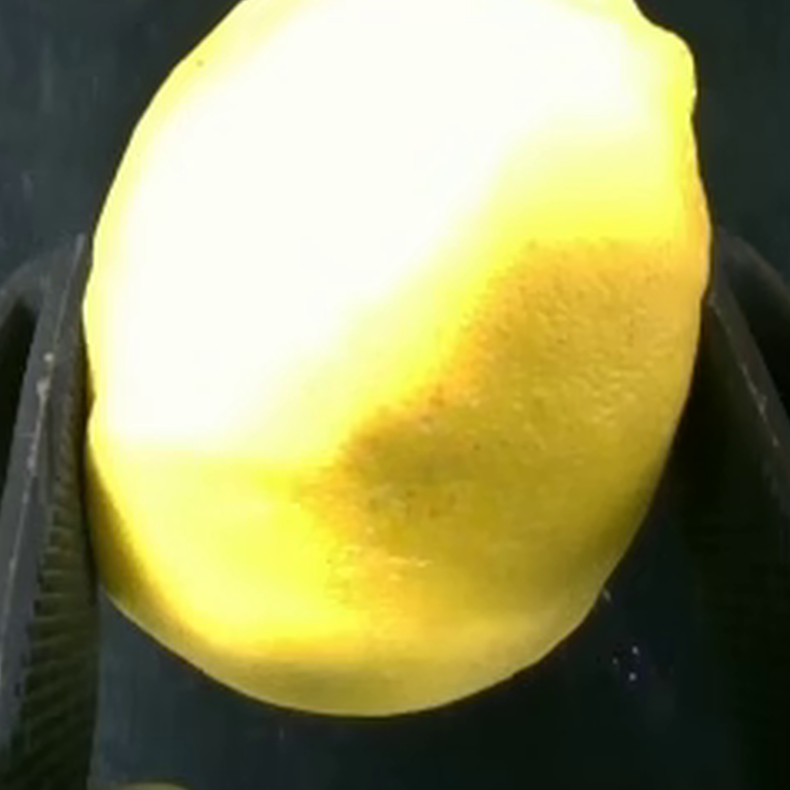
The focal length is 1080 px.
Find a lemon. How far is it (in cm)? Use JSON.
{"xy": [401, 248], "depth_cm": 8.2}
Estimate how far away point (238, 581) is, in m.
0.089
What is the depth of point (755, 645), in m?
0.085
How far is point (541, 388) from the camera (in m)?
0.085
